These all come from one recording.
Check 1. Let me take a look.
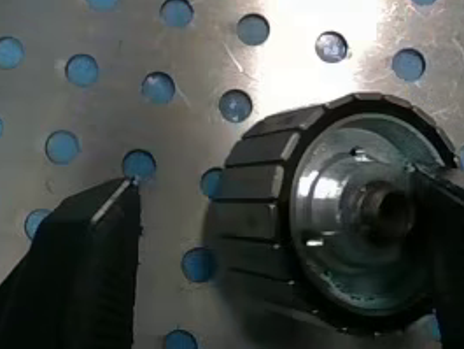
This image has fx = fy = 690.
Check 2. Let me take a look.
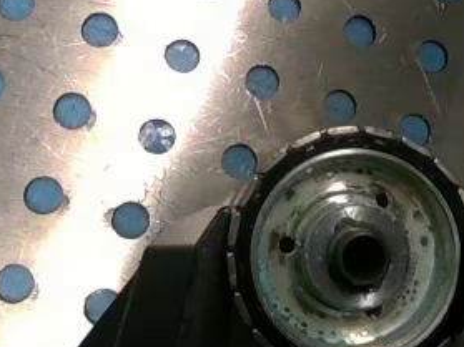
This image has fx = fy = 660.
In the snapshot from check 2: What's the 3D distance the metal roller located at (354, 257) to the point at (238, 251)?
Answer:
17 mm.
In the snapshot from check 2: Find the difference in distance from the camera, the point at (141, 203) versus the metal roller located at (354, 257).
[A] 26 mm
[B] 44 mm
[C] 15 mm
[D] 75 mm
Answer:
A
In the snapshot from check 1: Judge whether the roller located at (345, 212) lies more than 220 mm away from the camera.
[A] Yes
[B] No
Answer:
B
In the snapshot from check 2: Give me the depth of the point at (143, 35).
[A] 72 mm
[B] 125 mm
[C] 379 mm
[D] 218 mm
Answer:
B
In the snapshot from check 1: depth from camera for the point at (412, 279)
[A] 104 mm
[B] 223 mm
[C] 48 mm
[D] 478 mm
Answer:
A
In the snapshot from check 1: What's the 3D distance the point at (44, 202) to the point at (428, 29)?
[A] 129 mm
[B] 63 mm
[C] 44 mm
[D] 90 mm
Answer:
D
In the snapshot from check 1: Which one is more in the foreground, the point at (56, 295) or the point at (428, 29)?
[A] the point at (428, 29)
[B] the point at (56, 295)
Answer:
B
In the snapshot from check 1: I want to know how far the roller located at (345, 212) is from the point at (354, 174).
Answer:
6 mm.
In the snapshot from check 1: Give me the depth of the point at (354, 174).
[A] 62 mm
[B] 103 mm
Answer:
B
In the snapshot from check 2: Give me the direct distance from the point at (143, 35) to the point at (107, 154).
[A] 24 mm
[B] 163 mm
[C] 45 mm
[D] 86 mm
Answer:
A
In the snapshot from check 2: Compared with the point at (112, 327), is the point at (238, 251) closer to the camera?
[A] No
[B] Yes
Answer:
A
